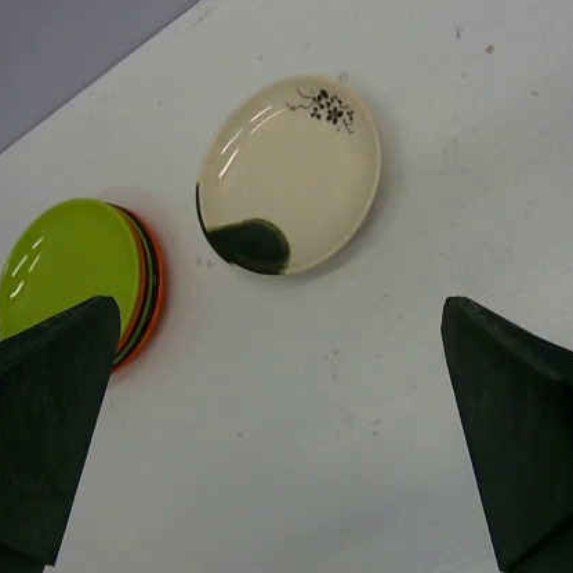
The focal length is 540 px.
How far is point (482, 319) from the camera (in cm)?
12.0
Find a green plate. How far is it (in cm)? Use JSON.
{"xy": [76, 254], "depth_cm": 45.5}
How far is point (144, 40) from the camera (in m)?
0.512
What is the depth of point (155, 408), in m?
0.424
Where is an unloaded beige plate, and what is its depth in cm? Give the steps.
Pixel: (287, 182)
Edge pixels: (247, 270), (333, 82)
Apparent size = sqrt((333 - 247)^2 + (270 - 82)^2) = 207 px
Physical size: about 15.2 cm
Depth = focal length * physical size / apparent size = 540 * 15.2 / 207 = 39.7 cm
